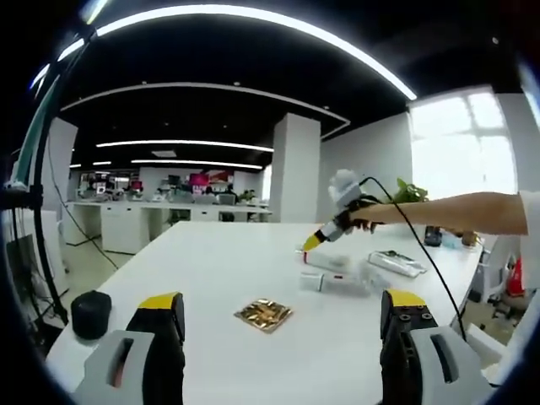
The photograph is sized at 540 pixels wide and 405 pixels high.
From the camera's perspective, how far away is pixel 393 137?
223.5cm

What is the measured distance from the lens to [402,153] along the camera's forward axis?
2119 millimetres

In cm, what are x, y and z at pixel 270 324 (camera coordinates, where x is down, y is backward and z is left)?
(15.0, -20.3, 1.1)

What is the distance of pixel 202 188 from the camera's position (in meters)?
4.760

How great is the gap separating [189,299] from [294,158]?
3034 mm

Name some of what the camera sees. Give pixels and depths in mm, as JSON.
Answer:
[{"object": "flat package", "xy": [398, 264], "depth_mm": 390}, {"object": "gold packet", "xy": [265, 314], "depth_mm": 226}]

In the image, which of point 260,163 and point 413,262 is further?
point 260,163

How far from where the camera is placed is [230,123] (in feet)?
11.865

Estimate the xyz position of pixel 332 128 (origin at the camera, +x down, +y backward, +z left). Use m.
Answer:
(-1.824, -3.488, -1.174)

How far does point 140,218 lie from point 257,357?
2744 mm

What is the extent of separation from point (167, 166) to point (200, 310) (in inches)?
228.23

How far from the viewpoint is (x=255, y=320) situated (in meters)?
0.209

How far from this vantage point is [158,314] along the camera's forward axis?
65 mm

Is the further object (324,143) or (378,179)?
(324,143)

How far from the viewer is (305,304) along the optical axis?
0.260 m

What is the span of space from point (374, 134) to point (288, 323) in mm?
3315

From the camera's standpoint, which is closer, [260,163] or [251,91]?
[251,91]

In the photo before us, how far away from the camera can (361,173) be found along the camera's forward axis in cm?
297.8
